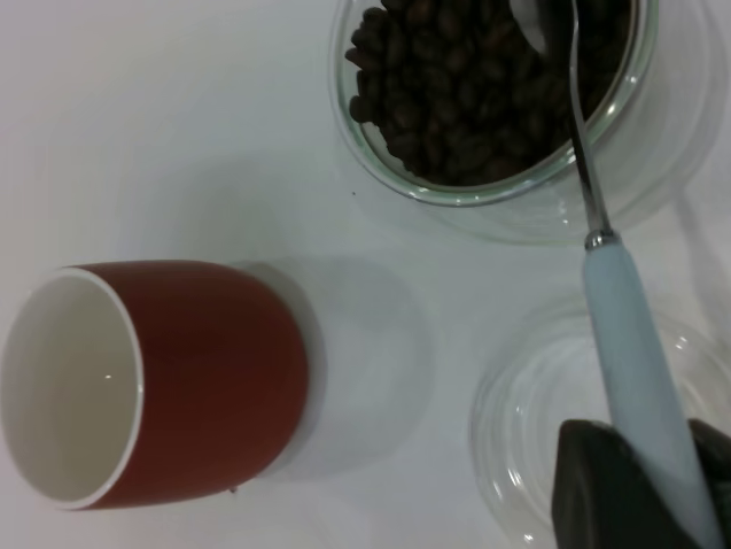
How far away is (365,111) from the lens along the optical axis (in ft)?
0.643

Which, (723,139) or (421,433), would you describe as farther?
(421,433)

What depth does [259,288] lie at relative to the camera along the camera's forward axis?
28.4cm

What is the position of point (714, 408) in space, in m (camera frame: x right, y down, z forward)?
(0.106, 0.041, 0.214)

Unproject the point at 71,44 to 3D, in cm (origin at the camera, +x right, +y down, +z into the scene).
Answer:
(-16.4, -12.8, 39.2)

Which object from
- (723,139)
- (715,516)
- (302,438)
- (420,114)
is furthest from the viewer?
(302,438)

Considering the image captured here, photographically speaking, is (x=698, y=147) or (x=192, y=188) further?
(x=192, y=188)

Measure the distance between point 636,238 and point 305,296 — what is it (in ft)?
0.437

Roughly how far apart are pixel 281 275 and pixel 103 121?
148mm

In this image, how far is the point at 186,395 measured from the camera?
0.227 meters

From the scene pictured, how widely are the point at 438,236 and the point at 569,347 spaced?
0.065 metres

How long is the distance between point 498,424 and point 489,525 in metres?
0.036

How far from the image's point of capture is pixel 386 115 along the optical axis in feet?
0.645

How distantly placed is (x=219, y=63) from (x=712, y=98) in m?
0.213

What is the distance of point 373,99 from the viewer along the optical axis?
0.642 feet

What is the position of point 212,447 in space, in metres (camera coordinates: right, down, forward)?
(-0.053, 0.060, 0.242)

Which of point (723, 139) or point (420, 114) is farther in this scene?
point (723, 139)

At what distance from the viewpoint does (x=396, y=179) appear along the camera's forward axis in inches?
7.27

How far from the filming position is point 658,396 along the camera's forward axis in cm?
11.1

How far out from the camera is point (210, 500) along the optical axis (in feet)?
1.030

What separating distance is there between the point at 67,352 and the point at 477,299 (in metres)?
0.150

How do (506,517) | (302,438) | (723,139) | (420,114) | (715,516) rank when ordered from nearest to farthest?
(715,516) → (420,114) → (723,139) → (506,517) → (302,438)

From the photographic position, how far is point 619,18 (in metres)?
0.163
